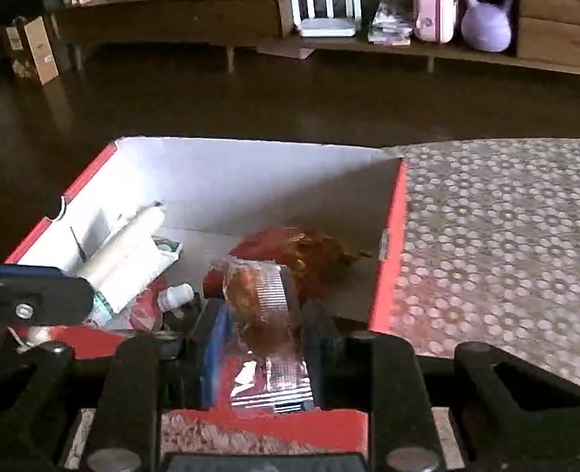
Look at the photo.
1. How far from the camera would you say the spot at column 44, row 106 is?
204.5 centimeters
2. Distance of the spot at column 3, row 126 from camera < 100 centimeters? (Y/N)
N
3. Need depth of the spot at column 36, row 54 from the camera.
214.0 centimeters
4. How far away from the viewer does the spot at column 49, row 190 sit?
155.7 centimeters
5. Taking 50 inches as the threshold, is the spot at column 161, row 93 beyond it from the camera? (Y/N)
Y
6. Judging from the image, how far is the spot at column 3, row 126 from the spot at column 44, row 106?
21.4 centimeters
